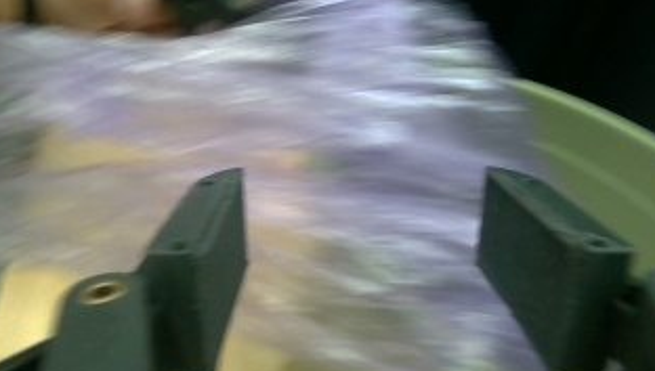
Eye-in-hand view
> what is distance between the spot at (578, 91) and the spot at (607, 332)
[centimeters] Number only.
161.3
> Depth reading at the spot at (572, 193) (centimeters)? Number only.
27.1
> camera to the spot at (614, 139) distance pls
[centimeters] Number only.
25.2
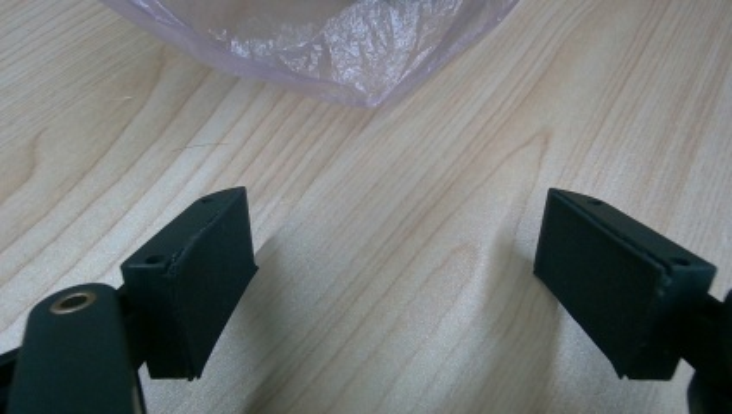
> what is distance between the spot at (555, 152) and the spot at (325, 364)
[centimeters] Number only.
9.4
> Depth reading at the spot at (555, 152) (centimeters)? Number only.
11.9
> camera to the spot at (325, 364) distance pls
[centimeters] Number only.
9.1
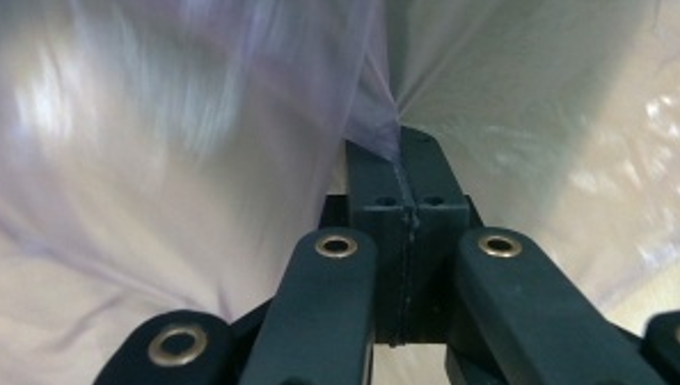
> what is distance between the spot at (349, 308) and the spot at (509, 296)
[centimeters] Number only.
2.1
> Depth reading at the spot at (461, 225) (centimeters)? Number only.
8.4
> camera to the spot at (337, 273) distance pls
[centimeters] Number only.
7.0
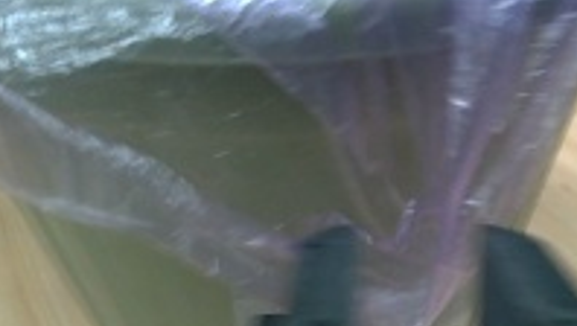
> what is distance between the spot at (1, 269) and the spot at (176, 82)
[centimeters] Number only.
27.0
> Depth reading at the spot at (7, 240) (centimeters)? Number only.
34.6
> camera to the spot at (176, 82) distance pls
[centimeters] Number only.
10.0
